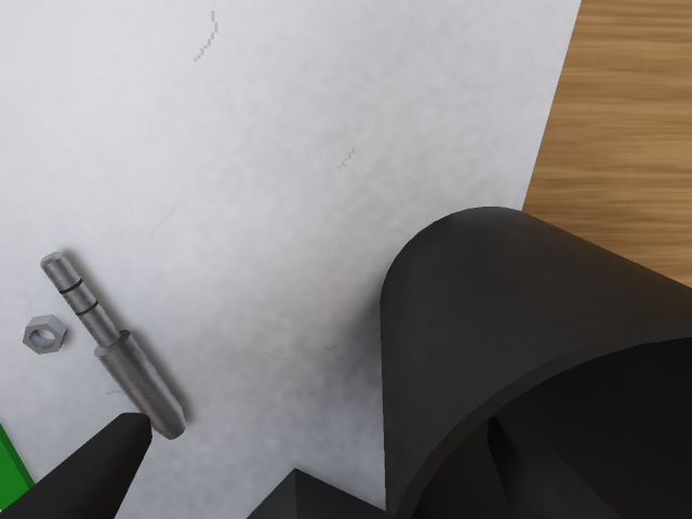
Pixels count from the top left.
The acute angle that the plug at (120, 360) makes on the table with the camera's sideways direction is 69 deg.
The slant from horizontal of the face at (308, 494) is 90 deg.
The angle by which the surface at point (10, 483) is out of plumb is 90 deg.
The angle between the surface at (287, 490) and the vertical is 0 deg.
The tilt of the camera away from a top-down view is 27 deg.
